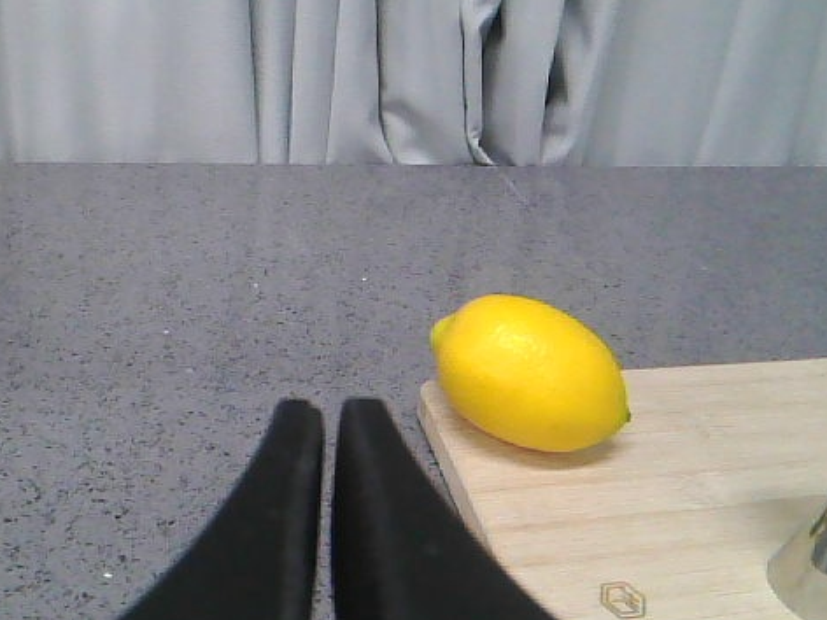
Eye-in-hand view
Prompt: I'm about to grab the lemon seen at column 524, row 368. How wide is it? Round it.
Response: 8 cm.

